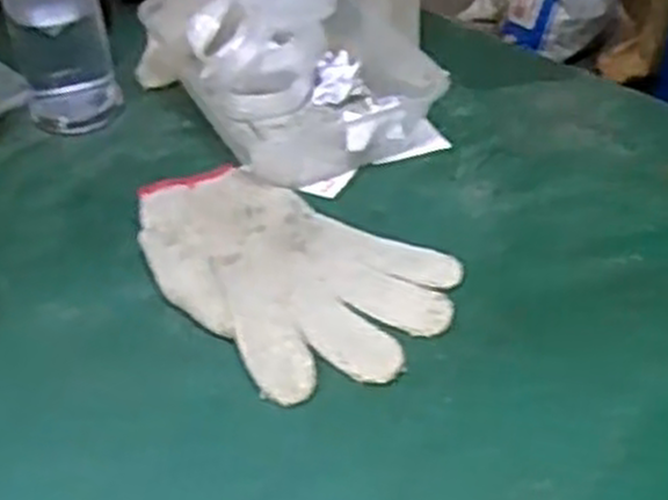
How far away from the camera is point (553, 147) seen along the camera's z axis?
635mm

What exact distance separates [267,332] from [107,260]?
4.86 inches

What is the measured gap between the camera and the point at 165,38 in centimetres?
70.0

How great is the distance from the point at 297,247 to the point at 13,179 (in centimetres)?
21.4

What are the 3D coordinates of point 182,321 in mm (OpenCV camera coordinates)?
(-83, 39, 505)

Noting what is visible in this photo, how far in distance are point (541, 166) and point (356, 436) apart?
0.258 metres

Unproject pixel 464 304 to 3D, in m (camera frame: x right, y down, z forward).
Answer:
(0.071, 0.030, 0.510)

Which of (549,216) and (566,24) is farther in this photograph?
(566,24)

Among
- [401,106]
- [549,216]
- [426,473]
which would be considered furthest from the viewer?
[401,106]

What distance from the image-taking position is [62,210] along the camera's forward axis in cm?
59.5

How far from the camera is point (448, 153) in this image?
0.632 meters

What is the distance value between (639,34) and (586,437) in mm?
1748

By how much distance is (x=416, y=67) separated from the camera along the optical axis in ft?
2.296

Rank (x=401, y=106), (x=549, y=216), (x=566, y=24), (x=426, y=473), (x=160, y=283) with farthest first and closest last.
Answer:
(x=566, y=24) → (x=401, y=106) → (x=549, y=216) → (x=160, y=283) → (x=426, y=473)

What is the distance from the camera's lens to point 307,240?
1.805 ft

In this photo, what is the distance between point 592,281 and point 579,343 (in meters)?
0.051

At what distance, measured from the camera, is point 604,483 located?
0.422 m

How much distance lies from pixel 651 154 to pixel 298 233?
0.244m

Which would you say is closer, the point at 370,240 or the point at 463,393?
the point at 463,393

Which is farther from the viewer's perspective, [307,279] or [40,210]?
[40,210]

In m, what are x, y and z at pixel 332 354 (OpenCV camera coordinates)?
(-0.001, 0.054, 0.481)

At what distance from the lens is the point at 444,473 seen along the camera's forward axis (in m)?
0.429

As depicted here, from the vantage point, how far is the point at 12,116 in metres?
0.680
